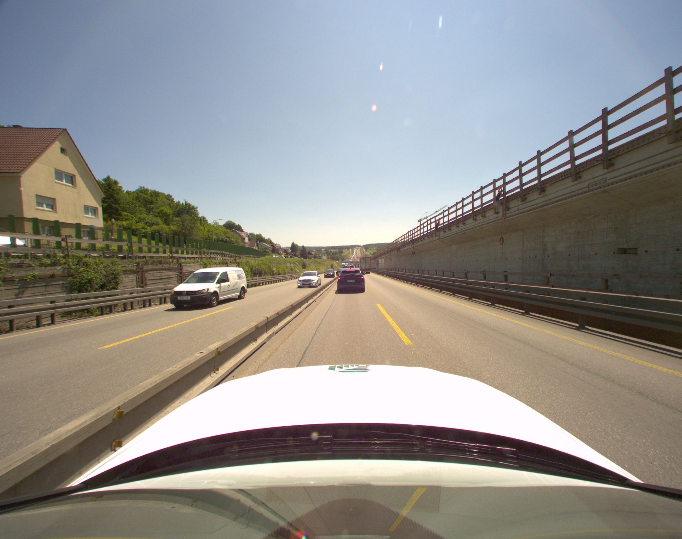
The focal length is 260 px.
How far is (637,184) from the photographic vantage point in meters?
7.34

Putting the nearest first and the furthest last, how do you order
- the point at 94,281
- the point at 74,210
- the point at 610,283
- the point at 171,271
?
the point at 610,283
the point at 94,281
the point at 171,271
the point at 74,210

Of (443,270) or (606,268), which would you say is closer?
(606,268)

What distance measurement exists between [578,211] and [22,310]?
1891cm

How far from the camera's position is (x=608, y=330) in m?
6.21

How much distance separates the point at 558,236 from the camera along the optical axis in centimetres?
1117

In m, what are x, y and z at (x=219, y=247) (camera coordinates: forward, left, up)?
(24.83, 12.27, 1.98)

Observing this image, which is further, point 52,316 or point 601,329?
point 52,316

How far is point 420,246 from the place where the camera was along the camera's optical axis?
30005mm

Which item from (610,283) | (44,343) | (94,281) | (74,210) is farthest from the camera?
(74,210)

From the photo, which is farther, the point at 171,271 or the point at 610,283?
the point at 171,271

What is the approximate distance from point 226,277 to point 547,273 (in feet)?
46.6

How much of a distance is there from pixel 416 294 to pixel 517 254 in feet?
19.5

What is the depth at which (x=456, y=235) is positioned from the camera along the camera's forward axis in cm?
1964

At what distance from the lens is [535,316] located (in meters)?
7.69

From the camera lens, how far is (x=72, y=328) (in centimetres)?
750

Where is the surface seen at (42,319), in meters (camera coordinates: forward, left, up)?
(8.66, 10.29, -1.72)

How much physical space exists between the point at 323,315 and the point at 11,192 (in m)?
29.5

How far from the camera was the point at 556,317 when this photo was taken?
8096 millimetres

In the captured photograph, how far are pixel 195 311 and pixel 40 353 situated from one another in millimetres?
5087

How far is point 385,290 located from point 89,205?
3168 cm

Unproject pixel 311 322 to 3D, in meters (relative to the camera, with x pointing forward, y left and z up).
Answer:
(7.35, 0.99, -1.55)

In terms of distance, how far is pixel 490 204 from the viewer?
14.7m
